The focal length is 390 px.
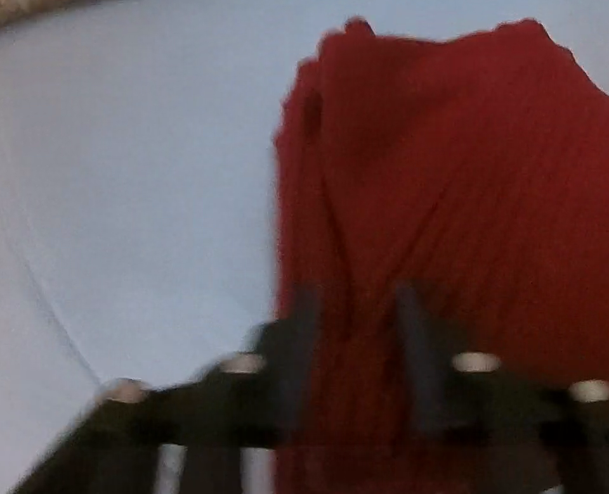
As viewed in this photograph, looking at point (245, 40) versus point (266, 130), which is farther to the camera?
point (245, 40)

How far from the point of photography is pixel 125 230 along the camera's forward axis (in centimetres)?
22.6

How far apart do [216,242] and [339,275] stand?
107 mm

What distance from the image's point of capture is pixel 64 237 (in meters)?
0.23

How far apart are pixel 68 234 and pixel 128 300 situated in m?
0.07

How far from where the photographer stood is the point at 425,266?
124 mm

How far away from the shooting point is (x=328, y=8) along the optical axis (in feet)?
1.20

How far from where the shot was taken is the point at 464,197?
0.14 metres

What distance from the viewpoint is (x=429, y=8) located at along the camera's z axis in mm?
355

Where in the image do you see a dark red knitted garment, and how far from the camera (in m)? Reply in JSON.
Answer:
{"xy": [482, 228], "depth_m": 0.130}

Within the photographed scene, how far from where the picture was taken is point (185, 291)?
7.95 inches

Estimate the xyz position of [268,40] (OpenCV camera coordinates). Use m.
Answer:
(-0.039, -0.193, 0.333)

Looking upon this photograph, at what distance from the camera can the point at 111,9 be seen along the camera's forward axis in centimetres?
43.7

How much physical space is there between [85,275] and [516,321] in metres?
0.22

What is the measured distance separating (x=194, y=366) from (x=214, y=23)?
0.35 metres

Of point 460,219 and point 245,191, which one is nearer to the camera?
point 460,219

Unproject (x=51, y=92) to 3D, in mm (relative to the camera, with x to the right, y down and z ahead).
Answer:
(-275, -148, 329)

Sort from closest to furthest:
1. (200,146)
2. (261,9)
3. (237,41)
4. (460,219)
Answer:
(460,219) → (200,146) → (237,41) → (261,9)

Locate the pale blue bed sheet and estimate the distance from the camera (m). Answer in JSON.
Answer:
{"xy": [70, 184], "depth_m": 0.253}
